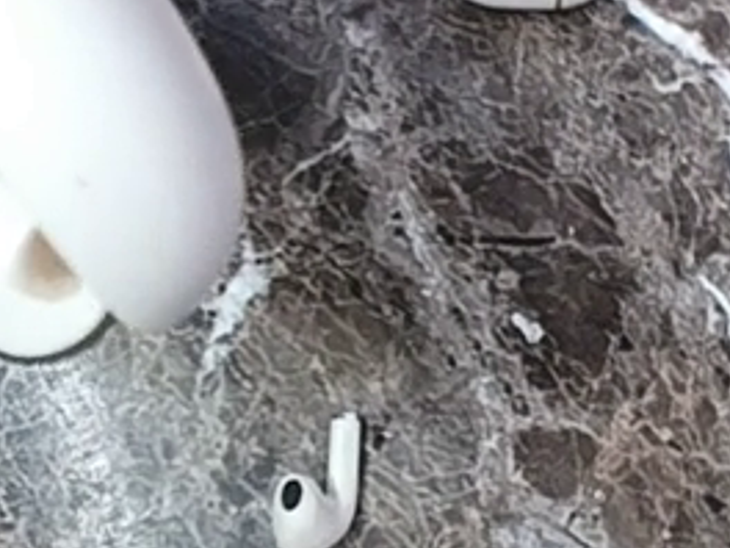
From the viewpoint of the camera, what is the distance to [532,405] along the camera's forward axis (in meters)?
0.198

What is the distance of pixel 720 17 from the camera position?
0.225 meters

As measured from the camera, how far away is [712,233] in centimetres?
20.6

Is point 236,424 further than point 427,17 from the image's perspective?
No

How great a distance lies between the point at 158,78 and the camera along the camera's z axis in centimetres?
6.8

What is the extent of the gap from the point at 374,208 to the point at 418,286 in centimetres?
2.1

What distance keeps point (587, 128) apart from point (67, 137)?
0.172m

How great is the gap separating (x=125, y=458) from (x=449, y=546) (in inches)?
2.90

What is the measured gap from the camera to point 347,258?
0.214 meters

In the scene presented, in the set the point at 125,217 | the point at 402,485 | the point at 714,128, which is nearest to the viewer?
the point at 125,217

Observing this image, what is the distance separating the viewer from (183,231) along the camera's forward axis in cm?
7.1

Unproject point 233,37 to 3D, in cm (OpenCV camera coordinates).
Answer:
(-3.3, -6.1, 23.9)

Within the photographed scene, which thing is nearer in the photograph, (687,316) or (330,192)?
(687,316)

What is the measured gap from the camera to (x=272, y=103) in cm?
23.0

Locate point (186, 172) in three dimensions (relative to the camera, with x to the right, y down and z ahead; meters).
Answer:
(-0.013, -0.008, 0.070)

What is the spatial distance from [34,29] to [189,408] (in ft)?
0.494

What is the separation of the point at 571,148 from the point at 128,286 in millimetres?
164

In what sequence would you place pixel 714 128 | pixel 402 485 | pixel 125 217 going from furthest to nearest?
pixel 714 128
pixel 402 485
pixel 125 217

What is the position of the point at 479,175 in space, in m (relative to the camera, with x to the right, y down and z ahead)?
(0.027, -0.022, 0.217)

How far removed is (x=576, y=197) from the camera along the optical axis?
0.698 feet

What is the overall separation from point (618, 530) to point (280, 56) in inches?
5.44

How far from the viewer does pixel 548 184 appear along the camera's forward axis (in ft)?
0.705
